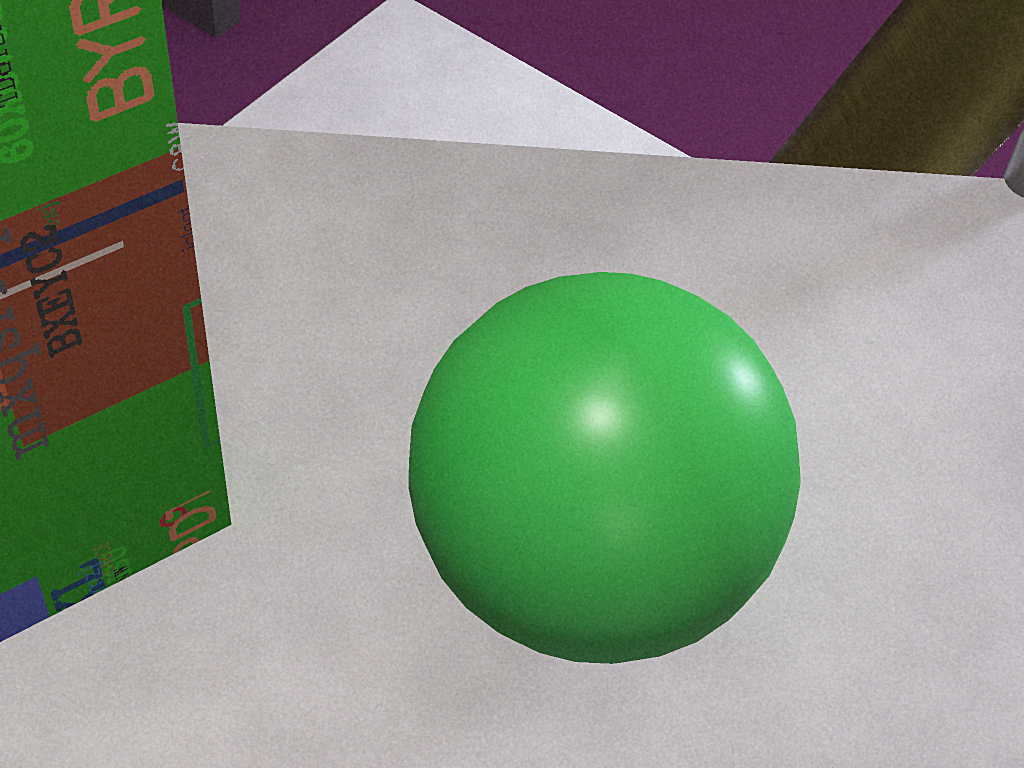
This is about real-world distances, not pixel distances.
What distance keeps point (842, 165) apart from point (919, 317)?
14.7cm

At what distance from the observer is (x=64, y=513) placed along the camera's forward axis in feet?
1.01

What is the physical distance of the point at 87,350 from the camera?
0.28m

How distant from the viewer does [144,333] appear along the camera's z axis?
0.28m

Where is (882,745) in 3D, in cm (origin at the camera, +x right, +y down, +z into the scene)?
(7.1, 6.9, 32.3)

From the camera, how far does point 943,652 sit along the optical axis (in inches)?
13.24

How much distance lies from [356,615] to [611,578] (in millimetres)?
71

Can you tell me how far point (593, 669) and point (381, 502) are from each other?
0.06 metres

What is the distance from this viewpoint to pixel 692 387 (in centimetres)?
28.4

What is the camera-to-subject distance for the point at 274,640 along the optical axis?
32.9 centimetres

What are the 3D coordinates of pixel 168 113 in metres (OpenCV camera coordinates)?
(-0.051, -0.040, 0.251)

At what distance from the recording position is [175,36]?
2128mm

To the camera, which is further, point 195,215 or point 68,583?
point 195,215

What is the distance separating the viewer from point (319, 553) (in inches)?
13.44

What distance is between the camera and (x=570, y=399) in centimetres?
28.1

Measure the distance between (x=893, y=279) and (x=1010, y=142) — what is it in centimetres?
180.9

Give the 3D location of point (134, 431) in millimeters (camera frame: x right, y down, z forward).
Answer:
(-68, 9, 302)

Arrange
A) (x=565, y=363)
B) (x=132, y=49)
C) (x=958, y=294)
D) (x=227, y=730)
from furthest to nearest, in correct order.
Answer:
1. (x=958, y=294)
2. (x=227, y=730)
3. (x=565, y=363)
4. (x=132, y=49)

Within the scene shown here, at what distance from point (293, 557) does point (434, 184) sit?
0.11 m

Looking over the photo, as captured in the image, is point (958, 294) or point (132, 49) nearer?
point (132, 49)

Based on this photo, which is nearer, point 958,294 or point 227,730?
point 227,730

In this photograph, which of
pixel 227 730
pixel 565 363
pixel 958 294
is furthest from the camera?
pixel 958 294

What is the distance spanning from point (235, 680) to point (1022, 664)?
0.15m
